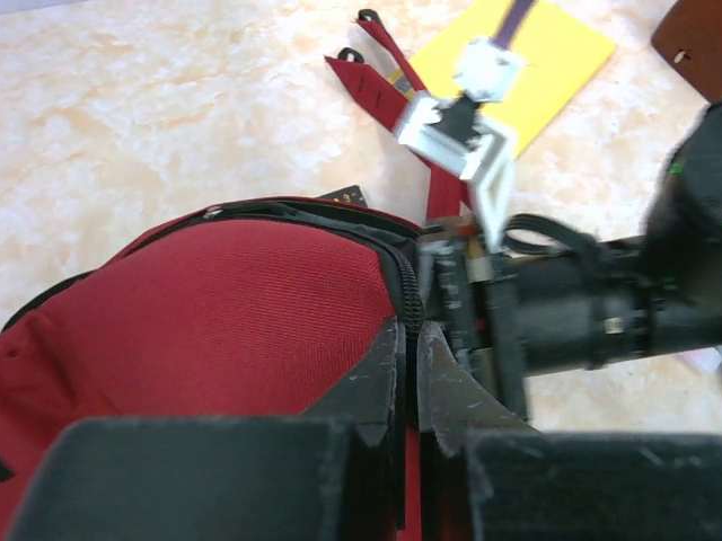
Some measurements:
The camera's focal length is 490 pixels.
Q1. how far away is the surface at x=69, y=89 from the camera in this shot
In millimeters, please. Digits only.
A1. 515

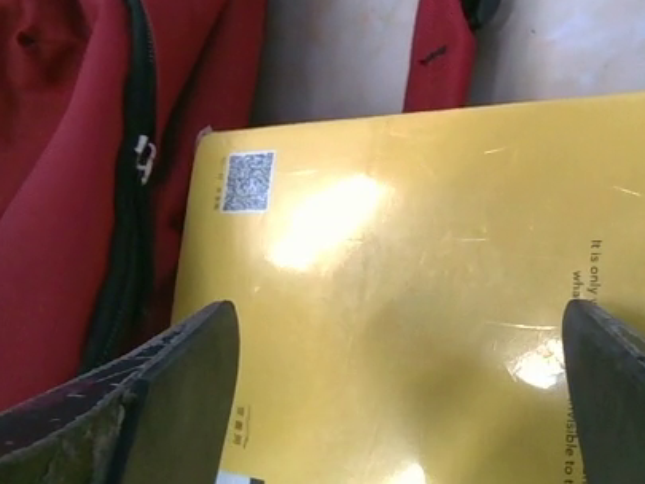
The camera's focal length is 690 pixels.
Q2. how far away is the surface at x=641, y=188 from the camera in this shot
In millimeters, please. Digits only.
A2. 143

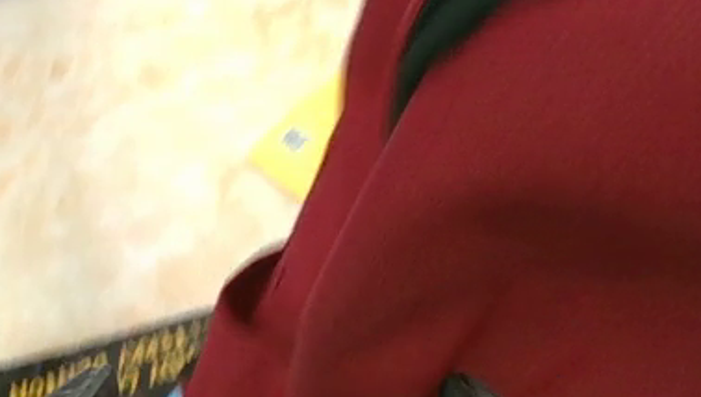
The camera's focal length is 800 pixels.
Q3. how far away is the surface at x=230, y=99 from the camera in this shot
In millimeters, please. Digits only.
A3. 550

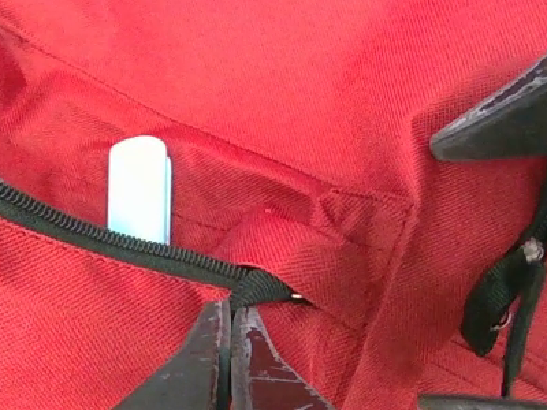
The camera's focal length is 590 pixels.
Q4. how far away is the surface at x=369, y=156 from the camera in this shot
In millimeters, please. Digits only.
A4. 209

